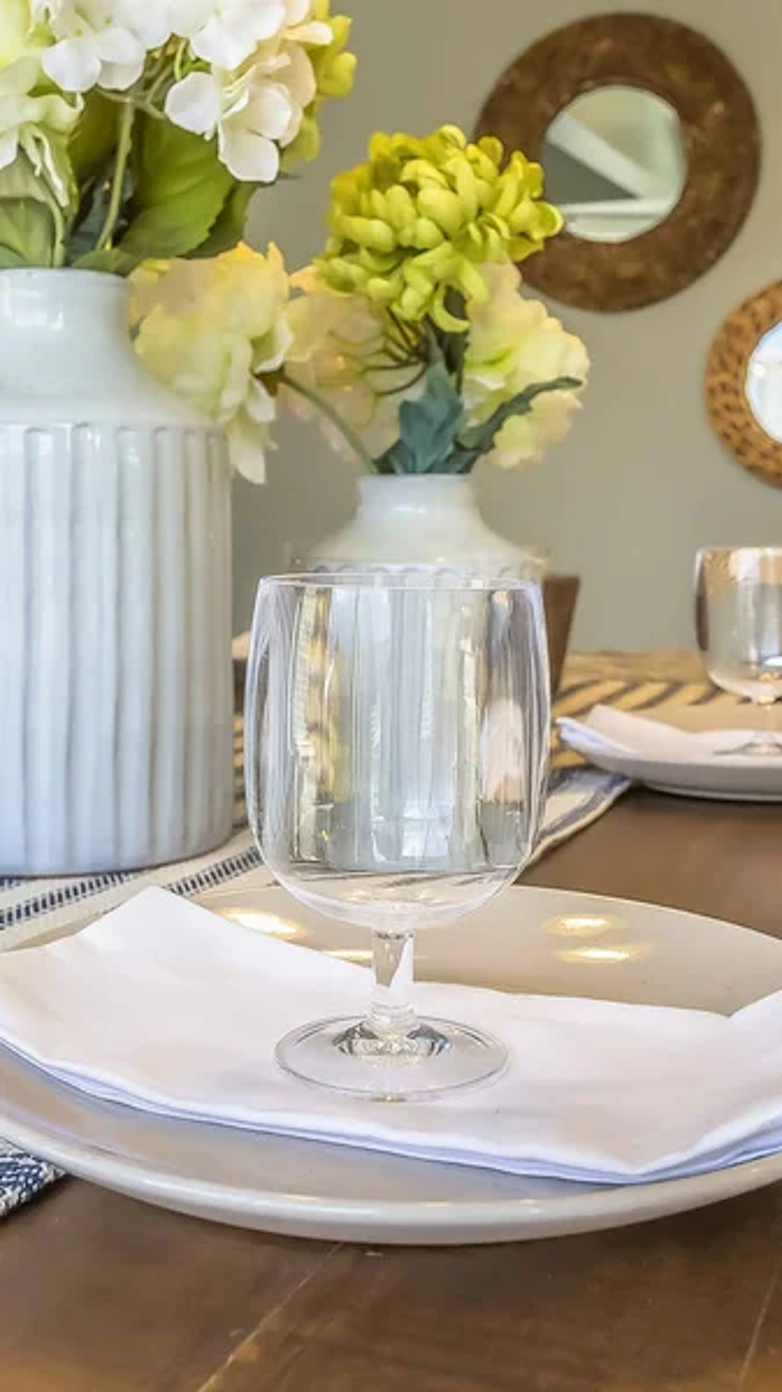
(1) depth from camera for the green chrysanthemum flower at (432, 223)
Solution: 126.3 centimetres
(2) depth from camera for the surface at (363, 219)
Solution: 127.7 centimetres
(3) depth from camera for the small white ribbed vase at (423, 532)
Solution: 131.8 centimetres
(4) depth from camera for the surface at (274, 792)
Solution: 88.5 centimetres
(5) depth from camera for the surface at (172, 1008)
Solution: 91.7 centimetres
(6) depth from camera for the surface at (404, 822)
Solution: 87.0 centimetres
